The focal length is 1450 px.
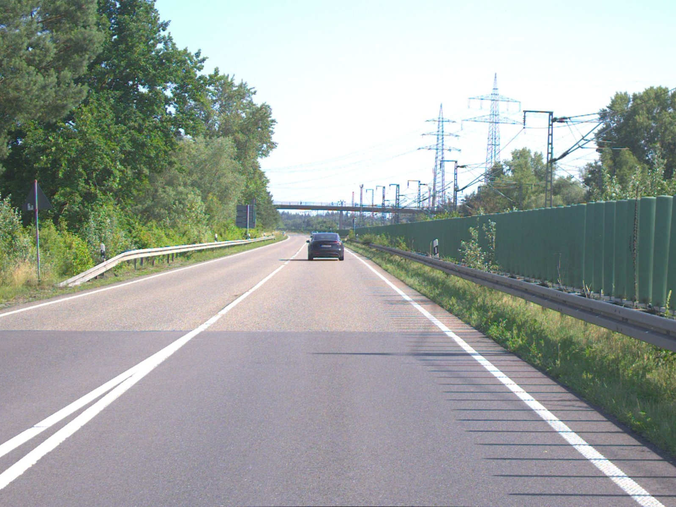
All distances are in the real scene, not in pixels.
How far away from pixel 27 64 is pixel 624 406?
2456 cm

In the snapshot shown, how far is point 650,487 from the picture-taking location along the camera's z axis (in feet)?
28.7

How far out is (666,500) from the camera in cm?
829

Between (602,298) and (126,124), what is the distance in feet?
130

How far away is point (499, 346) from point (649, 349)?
3.09 meters

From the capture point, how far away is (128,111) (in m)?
58.7

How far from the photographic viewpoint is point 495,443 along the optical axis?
1043 cm

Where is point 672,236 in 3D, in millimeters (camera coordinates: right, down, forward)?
(3592, -183, 15515)

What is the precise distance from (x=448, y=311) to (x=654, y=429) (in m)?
15.5

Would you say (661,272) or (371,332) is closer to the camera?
(661,272)

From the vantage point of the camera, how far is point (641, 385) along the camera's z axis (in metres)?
13.0

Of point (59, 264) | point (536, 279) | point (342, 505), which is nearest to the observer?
point (342, 505)

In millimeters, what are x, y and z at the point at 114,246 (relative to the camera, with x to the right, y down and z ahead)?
(-7466, -252, 48436)

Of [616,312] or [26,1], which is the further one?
[26,1]

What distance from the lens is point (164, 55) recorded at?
196ft

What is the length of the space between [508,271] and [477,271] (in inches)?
151

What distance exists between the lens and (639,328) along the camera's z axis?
15.4 meters

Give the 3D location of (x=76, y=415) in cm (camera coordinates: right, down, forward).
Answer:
(-212, 131, 1177)

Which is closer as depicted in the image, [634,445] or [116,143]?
[634,445]

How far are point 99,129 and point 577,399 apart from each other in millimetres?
44546

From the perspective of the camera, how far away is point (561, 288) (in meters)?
21.0

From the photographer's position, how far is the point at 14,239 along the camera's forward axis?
140ft

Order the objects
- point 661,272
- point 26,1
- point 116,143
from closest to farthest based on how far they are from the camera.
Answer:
point 661,272
point 26,1
point 116,143
